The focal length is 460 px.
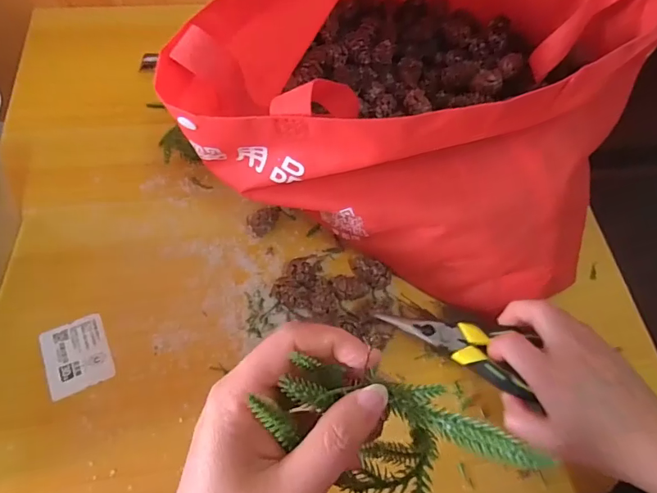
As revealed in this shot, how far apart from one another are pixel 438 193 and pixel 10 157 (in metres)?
0.422

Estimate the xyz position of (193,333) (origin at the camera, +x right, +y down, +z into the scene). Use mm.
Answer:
(-113, 73, 384)

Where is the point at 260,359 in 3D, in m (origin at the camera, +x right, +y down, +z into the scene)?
(-0.028, 0.046, 0.187)

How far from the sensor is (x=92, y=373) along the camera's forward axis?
366 millimetres

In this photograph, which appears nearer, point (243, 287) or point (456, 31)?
point (243, 287)

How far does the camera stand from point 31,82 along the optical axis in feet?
1.657

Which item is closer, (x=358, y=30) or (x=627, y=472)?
(x=627, y=472)

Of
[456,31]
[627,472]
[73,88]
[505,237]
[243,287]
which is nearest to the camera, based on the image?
[627,472]

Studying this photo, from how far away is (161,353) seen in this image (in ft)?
1.231

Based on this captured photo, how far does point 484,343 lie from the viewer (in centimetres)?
35.3

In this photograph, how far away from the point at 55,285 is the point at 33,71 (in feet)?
0.904

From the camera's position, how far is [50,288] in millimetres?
393

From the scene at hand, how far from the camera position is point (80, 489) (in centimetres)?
32.7

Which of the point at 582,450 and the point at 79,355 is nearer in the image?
the point at 582,450

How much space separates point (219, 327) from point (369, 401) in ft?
0.751

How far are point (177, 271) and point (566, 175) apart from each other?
33.2 centimetres

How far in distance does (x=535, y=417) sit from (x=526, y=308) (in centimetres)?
7.6

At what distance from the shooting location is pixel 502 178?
13.16 inches

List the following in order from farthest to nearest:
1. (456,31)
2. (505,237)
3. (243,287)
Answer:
(456,31), (243,287), (505,237)

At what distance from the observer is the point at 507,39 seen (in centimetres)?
45.1

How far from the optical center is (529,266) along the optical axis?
0.370 metres

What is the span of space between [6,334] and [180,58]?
0.276 metres

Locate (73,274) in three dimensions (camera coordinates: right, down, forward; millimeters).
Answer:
(-223, 25, 400)
